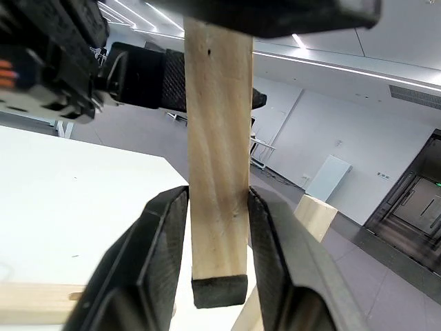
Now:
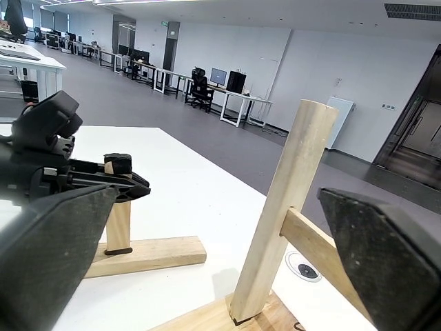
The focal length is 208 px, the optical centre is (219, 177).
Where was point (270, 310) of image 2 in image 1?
out of view
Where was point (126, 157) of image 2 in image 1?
moved
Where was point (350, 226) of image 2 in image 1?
on the gripper
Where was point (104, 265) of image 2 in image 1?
hidden
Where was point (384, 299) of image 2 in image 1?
on the gripper
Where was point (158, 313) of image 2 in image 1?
out of view
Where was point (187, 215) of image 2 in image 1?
hidden
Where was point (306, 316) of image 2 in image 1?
out of view
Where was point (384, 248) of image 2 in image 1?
on the gripper
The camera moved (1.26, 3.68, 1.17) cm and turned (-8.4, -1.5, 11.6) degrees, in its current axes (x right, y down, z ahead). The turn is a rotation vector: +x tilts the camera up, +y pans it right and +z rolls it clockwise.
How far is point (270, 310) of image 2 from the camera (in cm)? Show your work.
Match in image 1: out of view, so can't triangulate
Depth by eye ≈ 21.8 cm
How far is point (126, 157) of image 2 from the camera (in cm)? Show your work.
Match in image 1: it moved, so can't triangulate
Depth by eye ≈ 22.9 cm
